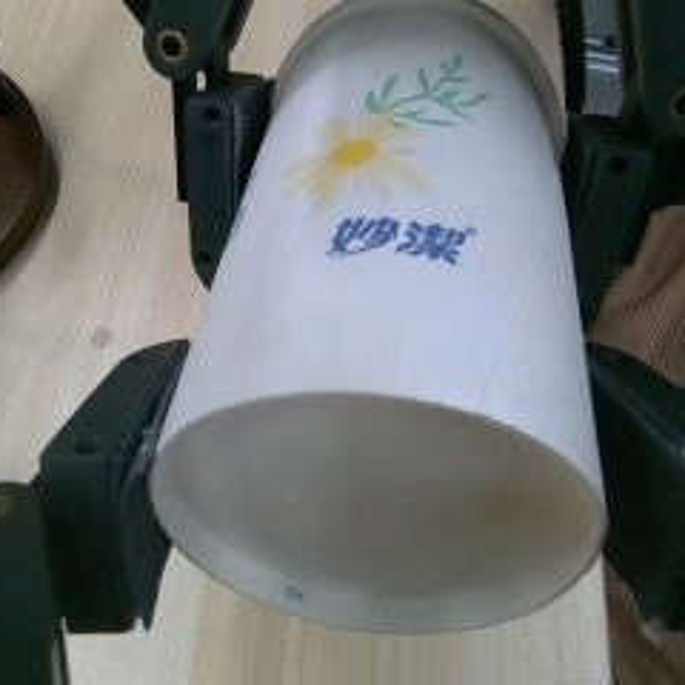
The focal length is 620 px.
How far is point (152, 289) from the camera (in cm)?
19.1
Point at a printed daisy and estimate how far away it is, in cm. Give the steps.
Location: (361, 155)
Opposite edges: (288, 169), (412, 148)
Size in the image = √((412 - 288)² + (169 - 148)²) = 126 px
Actual size ≈ 1.5 cm
Depth = focal length × actual size / size in the image = 620 × 1.5 / 126 = 7.4 cm
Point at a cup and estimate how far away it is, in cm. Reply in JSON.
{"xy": [378, 492], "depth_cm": 6.3}
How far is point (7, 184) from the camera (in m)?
0.189
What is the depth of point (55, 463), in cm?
6.3
